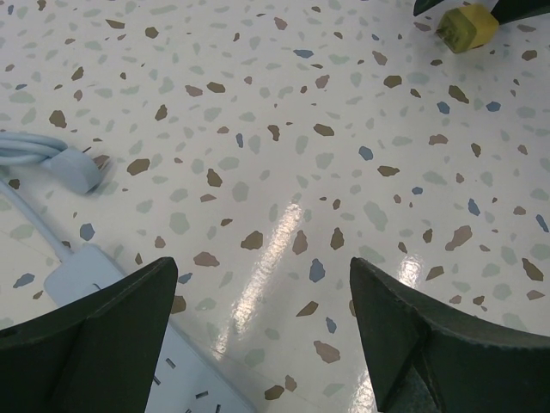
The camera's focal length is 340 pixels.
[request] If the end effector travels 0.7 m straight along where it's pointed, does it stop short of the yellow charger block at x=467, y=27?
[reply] No
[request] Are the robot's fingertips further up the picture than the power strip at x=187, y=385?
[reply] Yes
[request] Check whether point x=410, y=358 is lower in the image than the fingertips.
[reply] Yes
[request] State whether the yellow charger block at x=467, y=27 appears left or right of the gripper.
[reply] Right
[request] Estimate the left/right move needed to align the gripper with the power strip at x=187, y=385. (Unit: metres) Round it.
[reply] Left by 0.05 m
